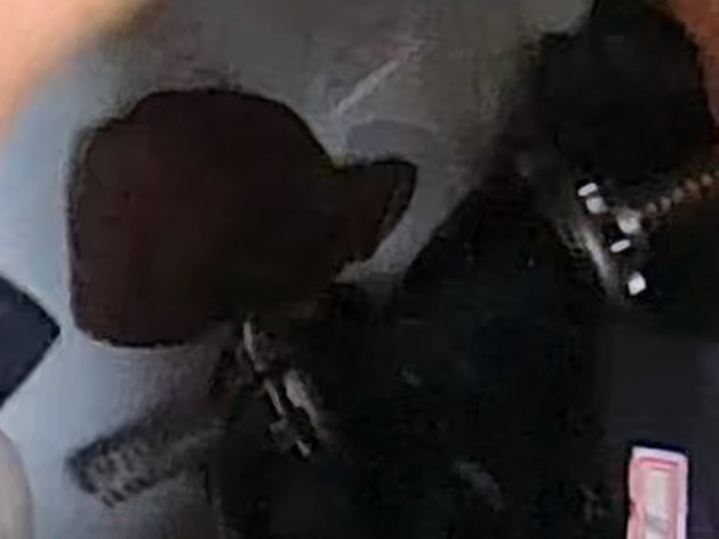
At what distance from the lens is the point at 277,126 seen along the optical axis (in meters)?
0.63

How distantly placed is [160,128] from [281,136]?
6.0cm

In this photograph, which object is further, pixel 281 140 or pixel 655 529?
pixel 281 140

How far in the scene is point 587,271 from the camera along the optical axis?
57.6cm

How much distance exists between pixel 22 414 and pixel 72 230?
0.09 m

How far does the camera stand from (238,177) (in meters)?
0.63

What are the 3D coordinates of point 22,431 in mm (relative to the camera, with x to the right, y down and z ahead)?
(-164, 79, 650)

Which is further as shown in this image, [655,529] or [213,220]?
[213,220]

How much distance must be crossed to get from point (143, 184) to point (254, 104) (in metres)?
0.07

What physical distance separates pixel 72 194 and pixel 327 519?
196 millimetres

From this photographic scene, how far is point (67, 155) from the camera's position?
64.1cm

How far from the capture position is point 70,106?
635 millimetres

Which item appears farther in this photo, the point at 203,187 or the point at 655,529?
the point at 203,187

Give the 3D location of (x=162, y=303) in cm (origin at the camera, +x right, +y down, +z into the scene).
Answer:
(-9.4, 1.6, 63.9)

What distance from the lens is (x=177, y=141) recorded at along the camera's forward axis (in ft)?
2.09

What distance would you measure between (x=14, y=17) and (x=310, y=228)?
40.7 cm

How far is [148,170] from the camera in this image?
25.21 inches

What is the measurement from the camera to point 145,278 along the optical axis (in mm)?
642

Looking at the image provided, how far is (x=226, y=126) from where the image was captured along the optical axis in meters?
0.63

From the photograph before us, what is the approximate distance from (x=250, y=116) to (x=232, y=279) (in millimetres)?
77

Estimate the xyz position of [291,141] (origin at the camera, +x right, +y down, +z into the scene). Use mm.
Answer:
(-32, -59, 627)
